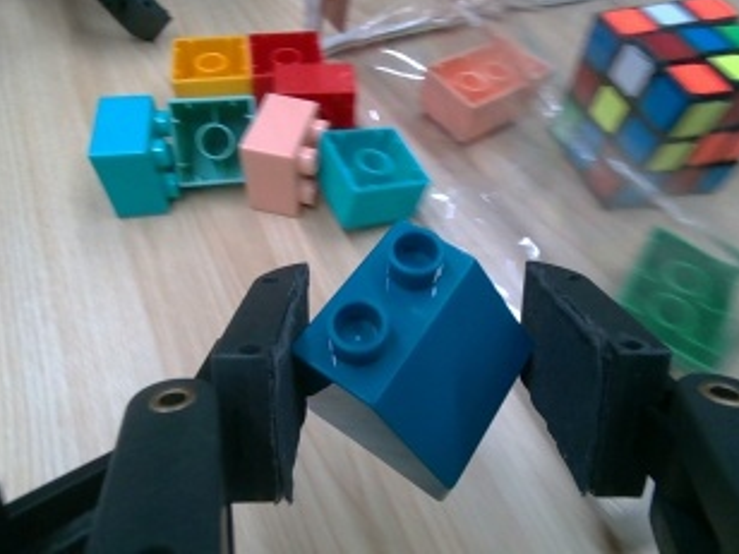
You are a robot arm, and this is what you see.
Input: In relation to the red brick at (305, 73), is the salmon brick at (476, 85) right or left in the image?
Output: right
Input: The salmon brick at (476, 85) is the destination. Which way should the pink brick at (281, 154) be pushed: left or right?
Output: right
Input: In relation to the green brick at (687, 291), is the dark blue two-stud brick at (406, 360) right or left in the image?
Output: left
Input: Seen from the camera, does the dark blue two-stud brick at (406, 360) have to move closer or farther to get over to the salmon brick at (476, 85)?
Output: farther
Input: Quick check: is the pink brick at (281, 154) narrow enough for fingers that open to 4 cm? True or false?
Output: true
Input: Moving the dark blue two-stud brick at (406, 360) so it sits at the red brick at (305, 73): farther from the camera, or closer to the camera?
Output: farther
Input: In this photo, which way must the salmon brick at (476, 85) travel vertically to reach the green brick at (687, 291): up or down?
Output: down
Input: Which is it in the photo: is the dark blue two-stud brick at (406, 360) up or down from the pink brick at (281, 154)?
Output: down
